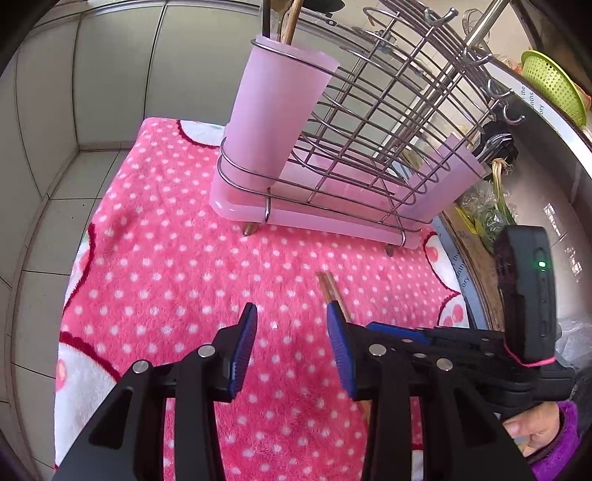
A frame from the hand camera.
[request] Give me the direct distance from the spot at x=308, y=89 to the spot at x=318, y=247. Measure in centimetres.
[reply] 16.0 centimeters.
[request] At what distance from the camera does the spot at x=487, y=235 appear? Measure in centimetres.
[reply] 41.8 centimeters.
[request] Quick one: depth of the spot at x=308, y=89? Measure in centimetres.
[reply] 11.9 centimeters.
